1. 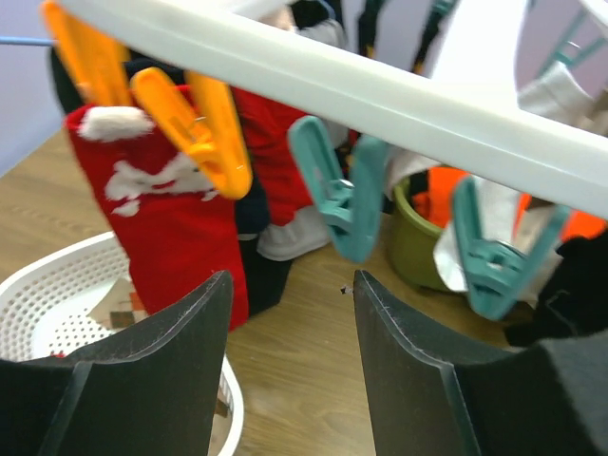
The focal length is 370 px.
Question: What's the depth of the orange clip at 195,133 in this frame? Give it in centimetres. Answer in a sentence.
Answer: By my estimate, the orange clip at 195,133 is 14.6 cm from the camera.

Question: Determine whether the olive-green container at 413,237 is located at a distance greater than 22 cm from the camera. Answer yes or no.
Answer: yes

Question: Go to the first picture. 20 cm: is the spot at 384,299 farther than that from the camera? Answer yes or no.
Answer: no

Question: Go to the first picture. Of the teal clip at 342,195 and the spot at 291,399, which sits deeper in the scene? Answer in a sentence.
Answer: When the teal clip at 342,195 and the spot at 291,399 are compared by camera distance, the farther is the spot at 291,399.

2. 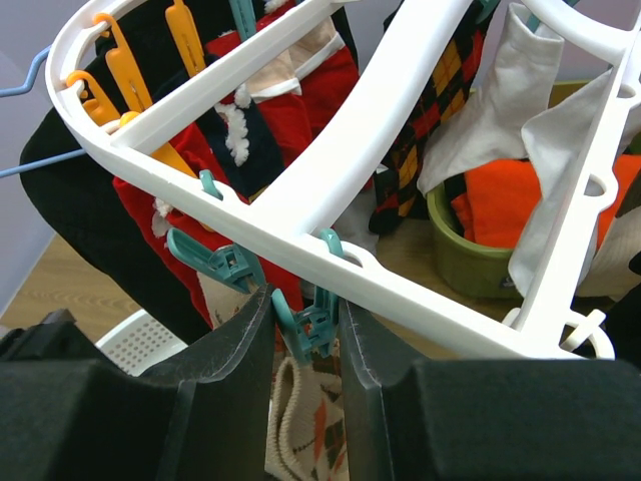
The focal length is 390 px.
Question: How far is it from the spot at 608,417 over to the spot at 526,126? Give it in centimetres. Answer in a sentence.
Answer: Between the spot at 608,417 and the spot at 526,126, the distance is 36.2 cm.

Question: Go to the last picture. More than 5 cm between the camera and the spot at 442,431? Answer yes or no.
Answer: no

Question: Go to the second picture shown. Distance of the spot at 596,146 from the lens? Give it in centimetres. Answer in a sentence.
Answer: In camera coordinates, the spot at 596,146 has a depth of 15.3 cm.

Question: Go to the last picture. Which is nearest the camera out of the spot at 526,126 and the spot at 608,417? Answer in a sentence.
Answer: The nearer to the camera, of the spot at 526,126 and the spot at 608,417, is the spot at 608,417.

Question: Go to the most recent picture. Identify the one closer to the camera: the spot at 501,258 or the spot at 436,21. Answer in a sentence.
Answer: Comparing the spot at 501,258 with the spot at 436,21, the nearer to the camera is the spot at 436,21.

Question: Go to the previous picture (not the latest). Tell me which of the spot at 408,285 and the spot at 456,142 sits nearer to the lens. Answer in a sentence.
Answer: Between the spot at 408,285 and the spot at 456,142, the one that comes first in depth is the spot at 456,142.

